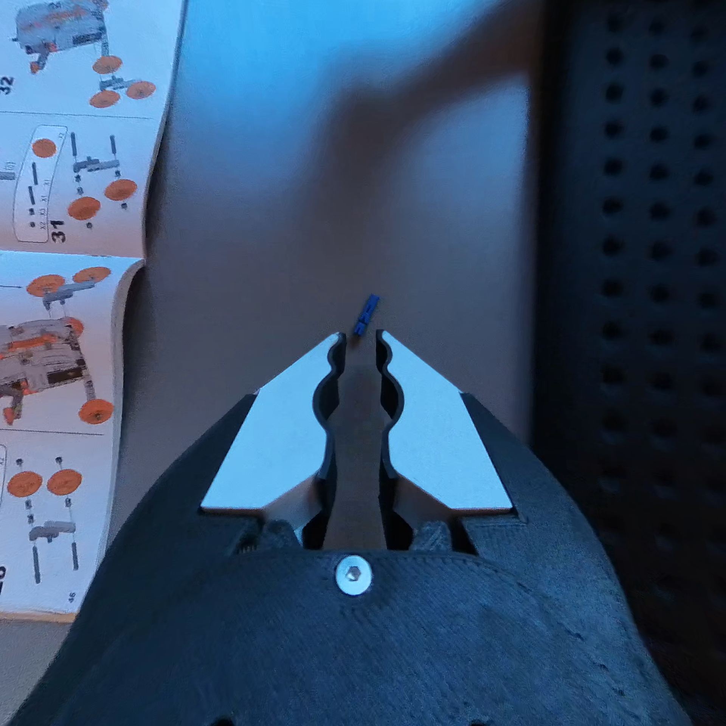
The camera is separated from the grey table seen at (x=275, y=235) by 6.8in.
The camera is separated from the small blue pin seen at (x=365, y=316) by 6.4in.
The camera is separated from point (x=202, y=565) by 2.2in.
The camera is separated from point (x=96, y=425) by 6.0in.
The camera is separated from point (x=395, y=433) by 3.2in.
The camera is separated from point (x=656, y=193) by 6.0in.
